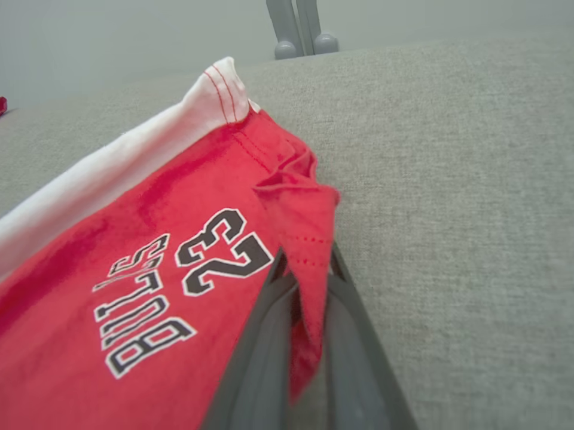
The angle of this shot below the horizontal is 52 degrees.
